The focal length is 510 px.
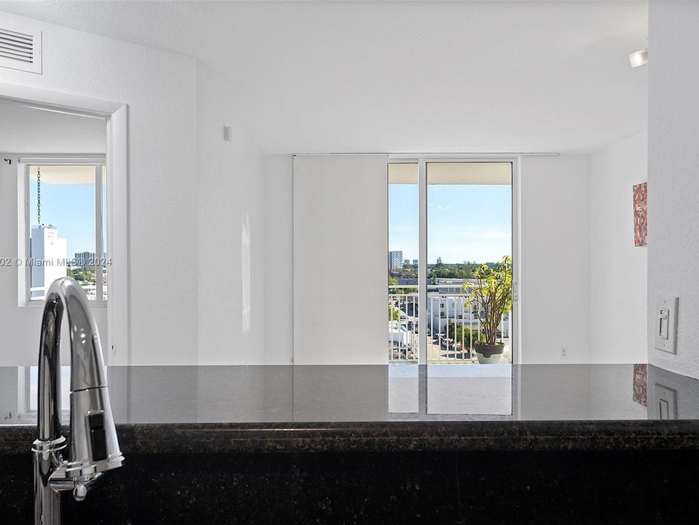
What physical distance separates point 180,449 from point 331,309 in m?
4.83

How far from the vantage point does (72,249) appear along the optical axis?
2.50 metres

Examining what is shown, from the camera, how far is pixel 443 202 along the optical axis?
224 inches

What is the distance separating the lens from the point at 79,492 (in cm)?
60

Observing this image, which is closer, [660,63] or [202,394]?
[202,394]

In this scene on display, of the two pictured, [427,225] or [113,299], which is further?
[427,225]

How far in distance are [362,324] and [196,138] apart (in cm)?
325

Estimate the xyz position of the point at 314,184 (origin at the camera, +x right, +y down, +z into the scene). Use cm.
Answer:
(-39, -86, 558)

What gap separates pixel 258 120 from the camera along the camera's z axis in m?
4.13

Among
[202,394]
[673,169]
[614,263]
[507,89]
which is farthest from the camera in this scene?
[614,263]

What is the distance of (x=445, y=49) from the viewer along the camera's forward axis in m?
2.72

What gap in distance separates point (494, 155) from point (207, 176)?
3607mm

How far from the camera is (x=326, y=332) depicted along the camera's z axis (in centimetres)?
560

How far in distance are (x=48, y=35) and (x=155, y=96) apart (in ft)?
1.73

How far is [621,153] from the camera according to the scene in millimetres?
4959

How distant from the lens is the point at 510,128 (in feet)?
14.7

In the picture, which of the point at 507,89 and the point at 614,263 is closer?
the point at 507,89

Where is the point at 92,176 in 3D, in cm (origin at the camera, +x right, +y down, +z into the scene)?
(-129, -43, 254)

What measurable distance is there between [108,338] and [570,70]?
9.97ft

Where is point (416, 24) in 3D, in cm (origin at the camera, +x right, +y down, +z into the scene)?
(32, -115, 244)

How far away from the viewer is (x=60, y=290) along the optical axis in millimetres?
619

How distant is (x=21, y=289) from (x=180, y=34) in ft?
4.74

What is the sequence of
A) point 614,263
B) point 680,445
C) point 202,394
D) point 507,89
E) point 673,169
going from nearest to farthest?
point 680,445, point 202,394, point 673,169, point 507,89, point 614,263
